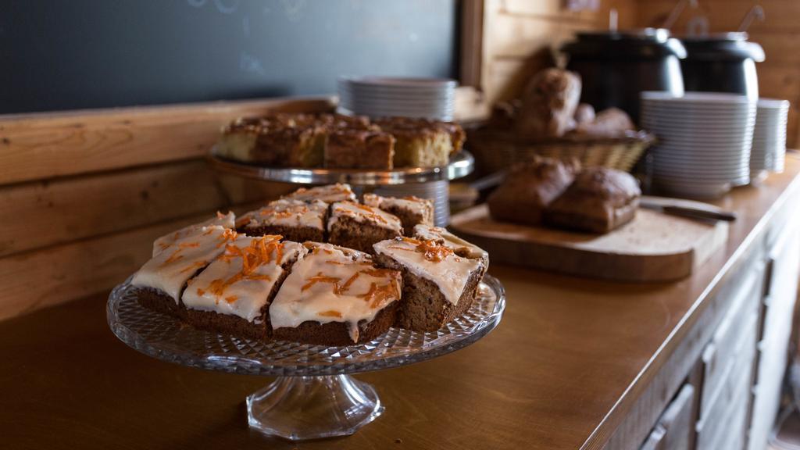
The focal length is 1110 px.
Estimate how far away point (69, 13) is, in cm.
142.6
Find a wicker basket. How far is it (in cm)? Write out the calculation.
Location: (560, 148)
Edges: (470, 148), (646, 148)
Span in pixels = 646 − 470 = 176 px
Actual span ≈ 32.0 cm
Depth = focal length × actual span ÷ span in pixels = 1110 × 32.0 ÷ 176 = 201.8 cm
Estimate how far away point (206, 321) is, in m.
1.178
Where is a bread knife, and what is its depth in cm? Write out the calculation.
Location: (687, 209)
Edges: (639, 201), (735, 218)
Span in pixels = √((735 − 639)² + (218 − 201)²) = 97 px
Actual span ≈ 15.7 cm
Depth = focal length × actual span ÷ span in pixels = 1110 × 15.7 ÷ 97 = 179.7 cm
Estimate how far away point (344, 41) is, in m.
1.839
